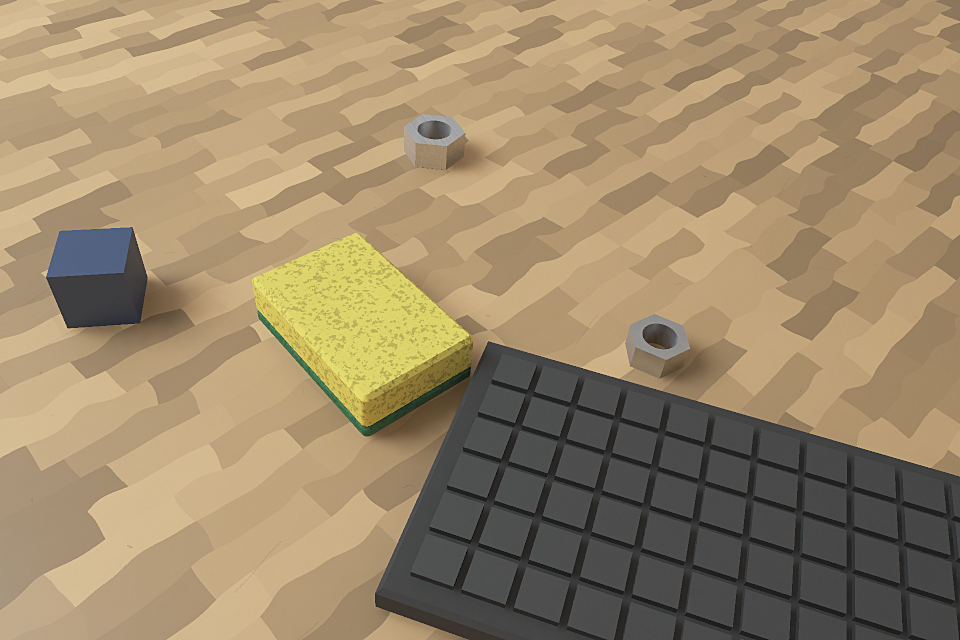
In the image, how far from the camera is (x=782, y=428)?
1.130 feet

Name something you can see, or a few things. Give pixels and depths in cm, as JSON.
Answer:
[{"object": "sponge", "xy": [363, 331], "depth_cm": 35.0}]

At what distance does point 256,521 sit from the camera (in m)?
0.312

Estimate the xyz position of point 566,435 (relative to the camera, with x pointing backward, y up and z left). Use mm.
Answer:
(-334, -48, -36)

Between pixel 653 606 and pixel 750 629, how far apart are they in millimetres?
33

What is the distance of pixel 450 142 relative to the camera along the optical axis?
1.558 ft

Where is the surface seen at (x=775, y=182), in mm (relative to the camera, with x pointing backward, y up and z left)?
(-499, 85, -182)

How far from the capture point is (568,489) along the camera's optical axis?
1.024ft

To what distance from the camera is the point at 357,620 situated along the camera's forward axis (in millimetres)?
288

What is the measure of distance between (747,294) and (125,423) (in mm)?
307

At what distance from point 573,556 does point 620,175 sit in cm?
27.0

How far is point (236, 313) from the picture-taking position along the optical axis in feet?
1.277

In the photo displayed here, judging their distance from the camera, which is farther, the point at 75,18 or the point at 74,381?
the point at 75,18

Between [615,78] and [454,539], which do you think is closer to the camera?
[454,539]

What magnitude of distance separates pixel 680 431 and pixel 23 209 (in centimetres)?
35.7

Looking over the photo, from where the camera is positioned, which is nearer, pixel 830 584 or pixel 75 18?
pixel 830 584

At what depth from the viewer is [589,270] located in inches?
16.89

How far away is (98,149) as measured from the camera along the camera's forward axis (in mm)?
475
